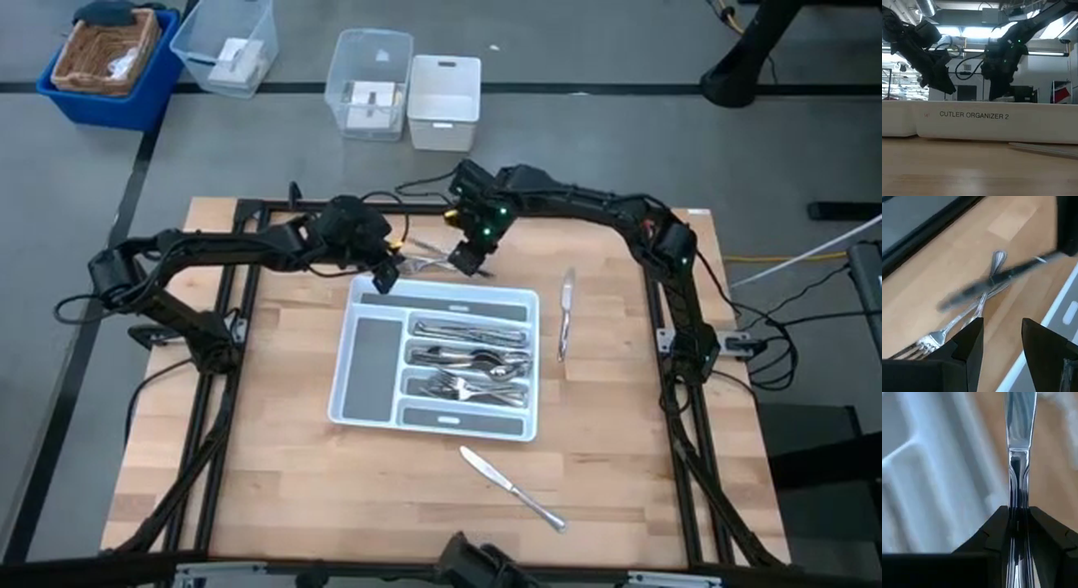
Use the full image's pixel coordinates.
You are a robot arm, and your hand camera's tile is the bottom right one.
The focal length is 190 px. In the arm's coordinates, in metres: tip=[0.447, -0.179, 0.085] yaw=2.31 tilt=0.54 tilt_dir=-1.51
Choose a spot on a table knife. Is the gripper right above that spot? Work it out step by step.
Table knife: pixel (1019, 417)
Where the gripper would land: (1017, 517)
Error right in the picture ≈ 0.005 m
Error up in the picture ≈ 0.055 m
Picture right, in the arm's axes = (cos(yaw), sin(yaw)) = (cos(2.31), sin(2.31)) = (-0.674, 0.739)
Picture up, in the arm's axes = (-sin(yaw), cos(yaw)) = (-0.739, -0.674)
Move = error right × picture right + error up × picture up = 0.005 × (-0.674, 0.739) + 0.055 × (-0.739, -0.674) = (-0.044, -0.033) m
Target = tip + move = (0.447, -0.179) + (-0.044, -0.033) = (0.403, -0.212) m
Distance to move = √((-0.044)² + (-0.033)²) = 0.055 m
Lined up (within 0.02 m)? 0.055 ≥ 0.02, so no
